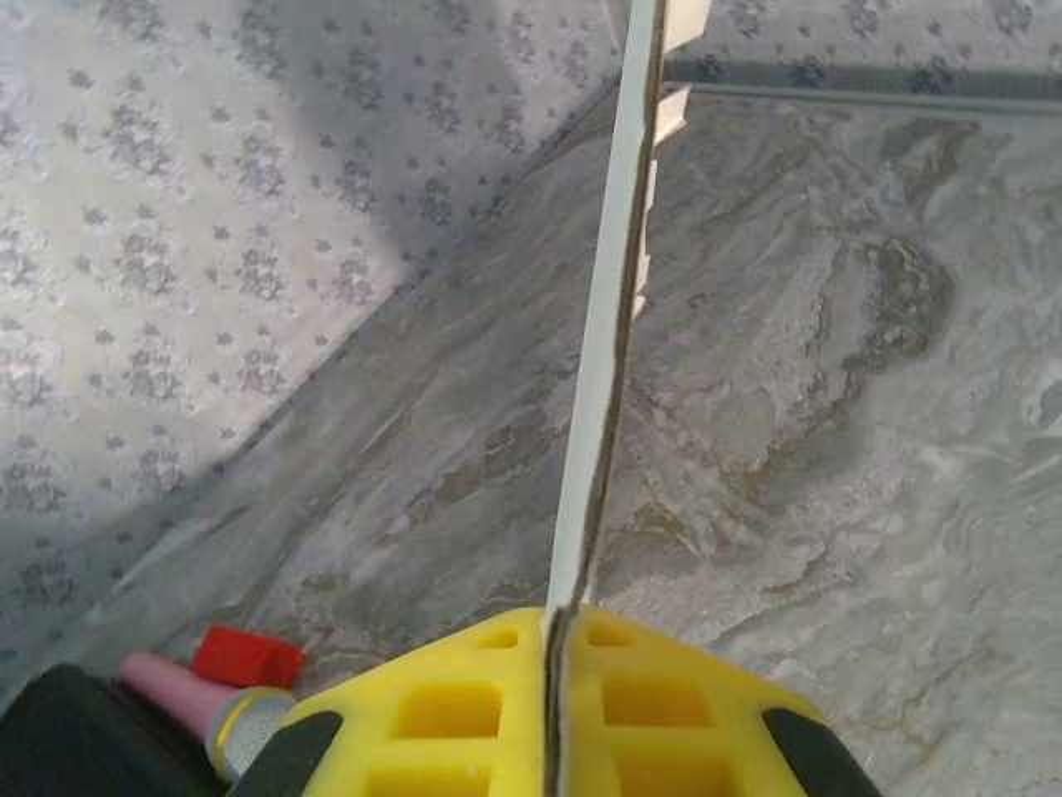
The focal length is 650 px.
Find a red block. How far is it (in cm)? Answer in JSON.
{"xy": [234, 656], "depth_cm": 40.3}
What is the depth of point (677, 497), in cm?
38.9
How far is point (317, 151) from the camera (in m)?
0.54
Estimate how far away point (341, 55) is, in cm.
52.8
